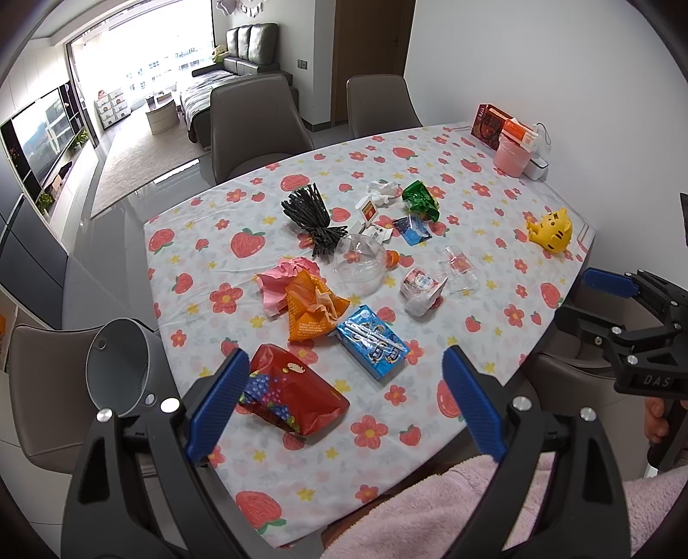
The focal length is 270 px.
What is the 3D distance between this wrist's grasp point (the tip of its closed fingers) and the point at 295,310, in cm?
30.3

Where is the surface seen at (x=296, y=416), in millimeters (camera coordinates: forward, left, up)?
(321, 67, -186)

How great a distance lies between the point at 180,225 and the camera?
55.8 centimetres

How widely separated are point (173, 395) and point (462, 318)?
612mm

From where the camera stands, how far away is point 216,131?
0.978 metres

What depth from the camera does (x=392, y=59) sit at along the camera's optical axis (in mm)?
1978

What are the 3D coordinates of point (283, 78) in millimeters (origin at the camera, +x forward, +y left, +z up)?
(973, 301, 970)

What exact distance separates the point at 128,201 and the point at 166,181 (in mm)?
421

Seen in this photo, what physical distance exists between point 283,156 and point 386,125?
53.0 centimetres

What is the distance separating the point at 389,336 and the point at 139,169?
9.751 feet

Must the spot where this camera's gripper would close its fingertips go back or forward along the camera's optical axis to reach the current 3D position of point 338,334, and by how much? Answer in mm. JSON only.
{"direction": "forward", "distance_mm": 289}

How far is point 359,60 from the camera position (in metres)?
1.838

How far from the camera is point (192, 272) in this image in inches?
19.16

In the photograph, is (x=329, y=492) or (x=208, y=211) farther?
(x=208, y=211)

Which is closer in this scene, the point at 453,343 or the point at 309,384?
the point at 309,384

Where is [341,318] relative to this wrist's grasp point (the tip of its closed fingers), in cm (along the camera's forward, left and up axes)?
(32.7, 0.8, -3.3)

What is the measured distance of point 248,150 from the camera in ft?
3.580

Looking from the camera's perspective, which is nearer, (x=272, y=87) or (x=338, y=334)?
(x=338, y=334)

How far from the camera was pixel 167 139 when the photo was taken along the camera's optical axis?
7.427 feet

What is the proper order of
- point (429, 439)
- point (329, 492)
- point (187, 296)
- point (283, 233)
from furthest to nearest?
1. point (283, 233)
2. point (187, 296)
3. point (429, 439)
4. point (329, 492)

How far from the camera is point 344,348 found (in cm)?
42.8

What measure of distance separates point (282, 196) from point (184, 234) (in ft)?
0.856

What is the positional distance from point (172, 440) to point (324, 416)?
1.055ft

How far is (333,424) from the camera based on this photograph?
359 mm

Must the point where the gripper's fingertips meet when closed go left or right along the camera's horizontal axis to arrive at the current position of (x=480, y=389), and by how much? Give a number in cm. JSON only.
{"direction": "right", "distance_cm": 4.7}

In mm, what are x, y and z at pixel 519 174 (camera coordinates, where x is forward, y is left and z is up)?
(774, -648, 393)

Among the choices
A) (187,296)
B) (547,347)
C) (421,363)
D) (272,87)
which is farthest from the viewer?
(272,87)
